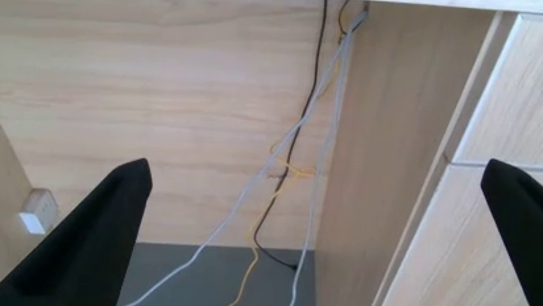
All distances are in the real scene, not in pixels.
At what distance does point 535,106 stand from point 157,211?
98.8cm

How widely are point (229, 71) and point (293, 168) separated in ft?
0.872

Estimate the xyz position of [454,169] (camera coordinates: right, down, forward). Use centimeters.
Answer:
(14.4, 1.4, 34.8)

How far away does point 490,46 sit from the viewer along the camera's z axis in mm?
292

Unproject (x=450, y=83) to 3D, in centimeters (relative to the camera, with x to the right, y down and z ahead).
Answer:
(14.0, -5.3, 35.2)

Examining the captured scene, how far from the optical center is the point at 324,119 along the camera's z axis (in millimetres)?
919

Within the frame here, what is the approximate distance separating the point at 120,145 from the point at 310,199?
0.450 meters

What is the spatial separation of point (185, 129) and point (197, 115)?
0.168 ft

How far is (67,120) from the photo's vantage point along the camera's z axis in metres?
0.976

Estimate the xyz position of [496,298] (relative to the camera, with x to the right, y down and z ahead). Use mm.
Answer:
(247, 160, 473)

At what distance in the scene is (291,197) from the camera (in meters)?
1.075

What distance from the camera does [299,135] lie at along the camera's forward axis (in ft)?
3.122

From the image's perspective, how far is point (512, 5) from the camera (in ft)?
0.836

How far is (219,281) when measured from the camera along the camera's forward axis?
114.4 centimetres

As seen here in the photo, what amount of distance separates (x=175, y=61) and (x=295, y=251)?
606mm

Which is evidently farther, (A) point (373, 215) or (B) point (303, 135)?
(B) point (303, 135)

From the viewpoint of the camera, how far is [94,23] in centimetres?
83.0

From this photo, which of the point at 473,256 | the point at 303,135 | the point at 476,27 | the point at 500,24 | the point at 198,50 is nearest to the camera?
the point at 500,24

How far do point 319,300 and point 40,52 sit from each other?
77.6cm

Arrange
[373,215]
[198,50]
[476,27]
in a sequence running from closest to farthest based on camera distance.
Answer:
[476,27], [373,215], [198,50]

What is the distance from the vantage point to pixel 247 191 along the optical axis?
1080 mm

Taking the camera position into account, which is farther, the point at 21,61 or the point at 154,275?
the point at 154,275

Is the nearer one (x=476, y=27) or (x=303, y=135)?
(x=476, y=27)
